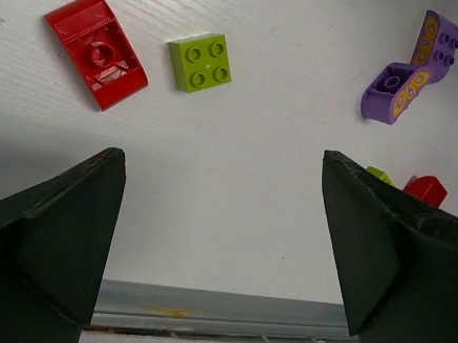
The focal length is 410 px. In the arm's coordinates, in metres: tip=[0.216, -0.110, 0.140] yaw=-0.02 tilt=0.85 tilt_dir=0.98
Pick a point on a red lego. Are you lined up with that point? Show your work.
Red lego: at (87, 27)
Going straight down, the gripper lands at: (121, 105)
Gap right in the image ≈ -0.021 m
Gap up in the image ≈ 0.048 m
Image right, in the arm's axes = (cos(yaw), sin(yaw)) = (cos(-0.02), sin(-0.02)) = (1.000, -0.020)
Image up, in the arm's axes = (-sin(yaw), cos(yaw)) = (0.020, 1.000)
Move = gap right * image right + gap up * image up = -0.021 * (1.000, -0.020) + 0.048 * (0.020, 1.000) = (-0.020, 0.048) m
New position = tip + move = (0.216, -0.110) + (-0.020, 0.048) = (0.196, -0.062) m
Distance to move = sqrt((-0.020)^2 + 0.048^2) = 0.052 m
Lined up (within 0.02 m)? 0.052 >= 0.02, so no
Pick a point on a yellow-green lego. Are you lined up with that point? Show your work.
Yellow-green lego: at (200, 64)
Going straight down, the gripper lands at: (121, 105)
Gap right in the image ≈ 0.046 m
Gap up in the image ≈ 0.025 m
Image right, in the arm's axes = (cos(yaw), sin(yaw)) = (cos(-0.02), sin(-0.02)) = (1.000, -0.020)
Image up, in the arm's axes = (-sin(yaw), cos(yaw)) = (0.020, 1.000)
Move = gap right * image right + gap up * image up = 0.046 * (1.000, -0.020) + 0.025 * (0.020, 1.000) = (0.046, 0.024) m
New position = tip + move = (0.216, -0.110) + (0.046, 0.024) = (0.262, -0.086) m
Distance to move = sqrt(0.046^2 + 0.024^2) = 0.052 m
Lined up (within 0.02 m)? 0.052 >= 0.02, so no
